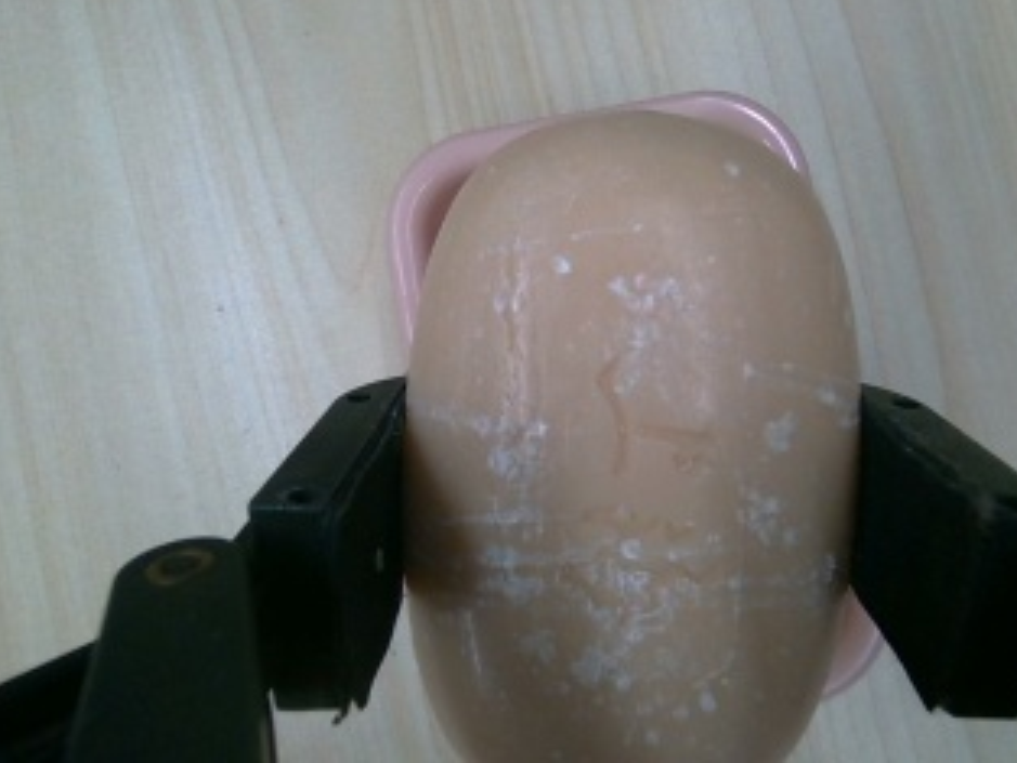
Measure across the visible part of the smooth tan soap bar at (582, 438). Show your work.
Real size ≈ 5.0 cm
Edge pixels: (407, 438), (856, 438)
Size in the image = 856 - 407 = 449 px
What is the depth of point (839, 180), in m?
0.17
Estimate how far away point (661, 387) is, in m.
0.07
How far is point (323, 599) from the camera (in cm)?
6.5
